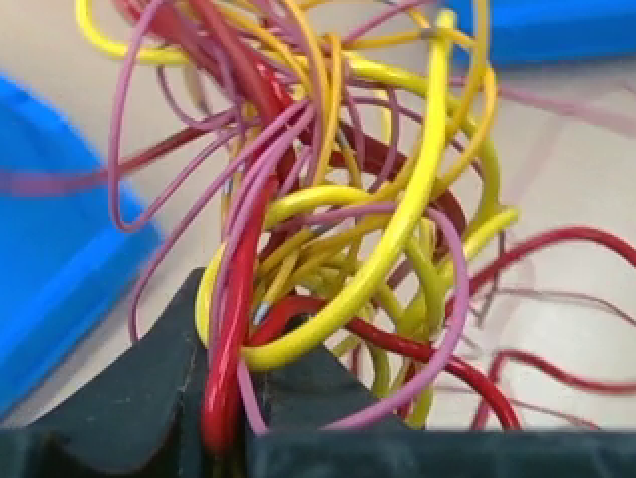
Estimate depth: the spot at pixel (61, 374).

~422 millimeters

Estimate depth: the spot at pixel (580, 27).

~446 millimeters

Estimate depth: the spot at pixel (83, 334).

~421 millimeters

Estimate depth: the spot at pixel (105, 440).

~71 millimeters

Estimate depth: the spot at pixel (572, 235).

~429 millimeters

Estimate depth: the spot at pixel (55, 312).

~384 millimeters

